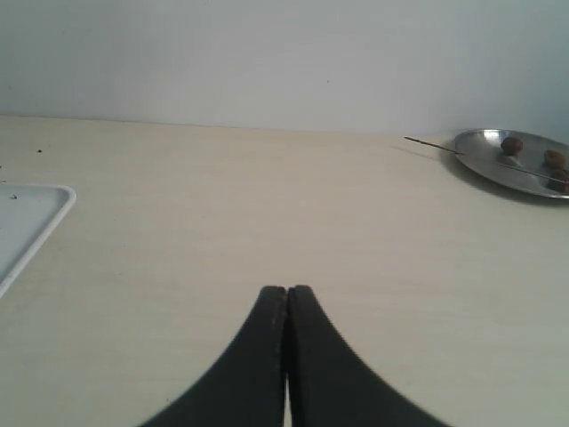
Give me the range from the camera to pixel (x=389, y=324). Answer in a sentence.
Pixel (x=389, y=324) has a depth from the camera of 36.0 cm.
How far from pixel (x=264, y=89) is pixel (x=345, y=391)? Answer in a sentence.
The vector from pixel (x=345, y=391) to pixel (x=264, y=89) has a length of 59.6 cm.
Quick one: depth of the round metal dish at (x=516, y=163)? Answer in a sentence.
The round metal dish at (x=516, y=163) appears at a camera distance of 60.6 cm.
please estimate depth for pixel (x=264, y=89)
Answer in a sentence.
Looking through the camera, pixel (x=264, y=89) is about 63.5 cm away.
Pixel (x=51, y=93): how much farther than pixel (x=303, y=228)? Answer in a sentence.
From the viewpoint, pixel (x=51, y=93) is farther than pixel (x=303, y=228) by approximately 17.4 cm.
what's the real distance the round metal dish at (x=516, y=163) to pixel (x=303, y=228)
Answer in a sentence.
The real-world distance between the round metal dish at (x=516, y=163) and pixel (x=303, y=228) is approximately 33.9 cm.
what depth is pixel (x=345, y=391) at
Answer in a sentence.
In this image, the depth of pixel (x=345, y=391) is roughly 7.0 cm.
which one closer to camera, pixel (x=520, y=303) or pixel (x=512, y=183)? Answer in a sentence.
Comparing pixel (x=520, y=303) with pixel (x=512, y=183), the nearer to the camera is pixel (x=520, y=303).
